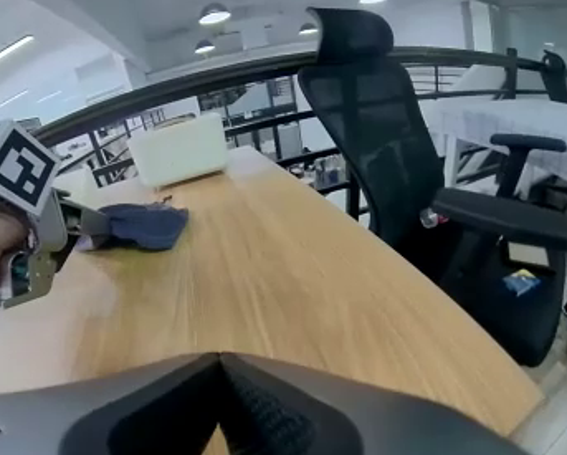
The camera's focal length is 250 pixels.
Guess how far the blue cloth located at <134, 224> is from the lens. 31.1 centimeters
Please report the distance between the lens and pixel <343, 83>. 64.3 centimeters
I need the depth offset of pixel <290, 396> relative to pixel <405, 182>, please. -65.7 centimeters
